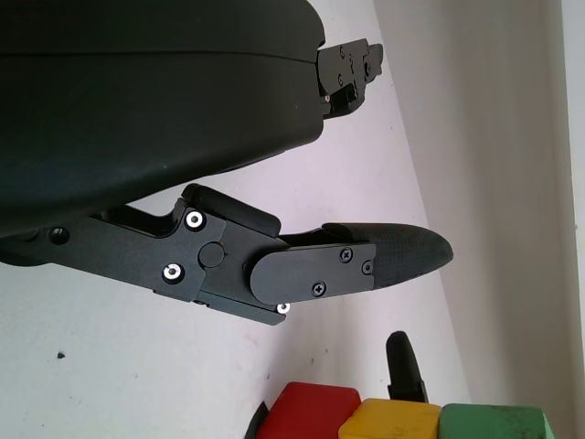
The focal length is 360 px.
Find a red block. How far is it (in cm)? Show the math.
Position in the image: (307, 411)
Opposite edges: (271, 410), (355, 410)
Size in the image = 355 - 271 = 84 px
Real size ~ 4.8 cm
Distance = focal length * real size / size in the image = 360 * 4.8 / 84 = 20.6 cm
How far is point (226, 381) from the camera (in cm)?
18.1
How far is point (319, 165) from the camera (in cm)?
28.4
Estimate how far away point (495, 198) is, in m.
0.487
